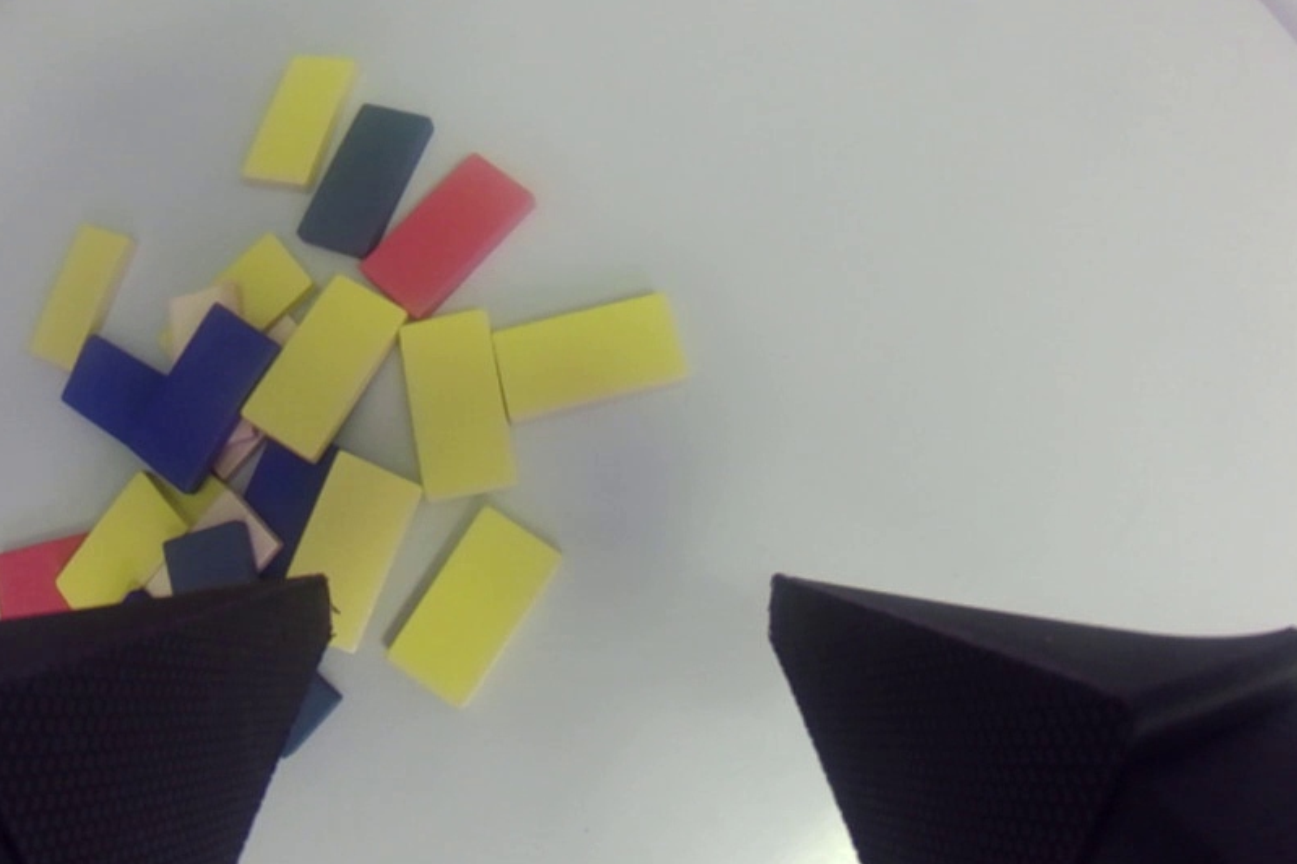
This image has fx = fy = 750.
- If I'm looking through this camera, how far away is the yellow brick?
A: 69.3 cm
B: 144.8 cm
C: 33.1 cm
D: 15.9 cm
- D: 15.9 cm
- What does the yellow brick measure across?
- 2.1 cm.
